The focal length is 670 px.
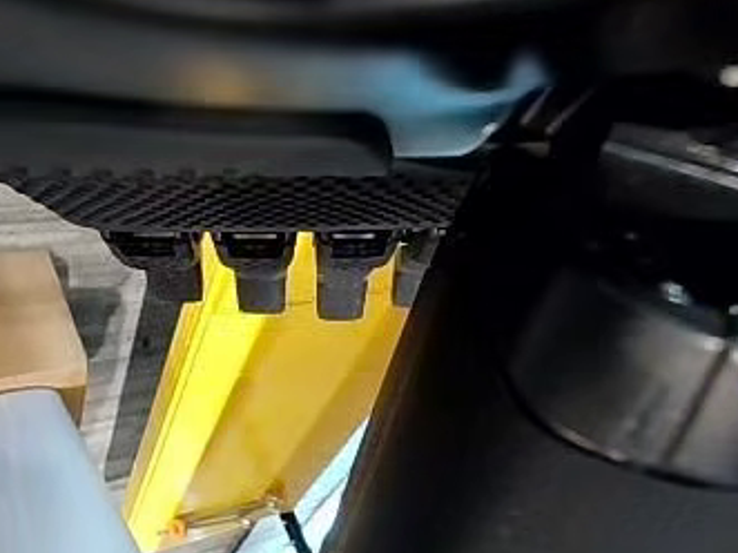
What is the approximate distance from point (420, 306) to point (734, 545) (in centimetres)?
3.8

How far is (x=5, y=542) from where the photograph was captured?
62.7 cm

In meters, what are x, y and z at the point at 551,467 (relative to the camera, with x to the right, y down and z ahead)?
(0.017, 0.017, 0.061)

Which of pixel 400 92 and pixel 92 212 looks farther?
pixel 92 212

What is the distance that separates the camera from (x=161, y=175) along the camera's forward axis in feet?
0.227

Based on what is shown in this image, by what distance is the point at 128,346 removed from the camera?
1098mm

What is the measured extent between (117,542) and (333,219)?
0.706 m

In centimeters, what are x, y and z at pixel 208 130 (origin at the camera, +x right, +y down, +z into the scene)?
(-1.5, -1.3, 6.1)

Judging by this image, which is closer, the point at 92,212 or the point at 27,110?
the point at 27,110

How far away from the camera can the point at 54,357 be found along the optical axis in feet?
2.553

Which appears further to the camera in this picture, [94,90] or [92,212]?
[92,212]

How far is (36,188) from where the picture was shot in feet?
0.250

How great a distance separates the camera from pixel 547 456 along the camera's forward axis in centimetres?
6.1

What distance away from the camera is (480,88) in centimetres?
5.9

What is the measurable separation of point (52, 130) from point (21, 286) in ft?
2.848

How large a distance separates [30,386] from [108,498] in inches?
6.70

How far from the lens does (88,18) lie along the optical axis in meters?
0.052

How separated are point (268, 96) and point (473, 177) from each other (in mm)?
24

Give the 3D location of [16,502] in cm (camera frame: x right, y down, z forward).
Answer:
(-37.8, 24.0, 66.1)

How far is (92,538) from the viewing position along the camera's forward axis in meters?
0.667

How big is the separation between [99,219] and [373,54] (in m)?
0.050
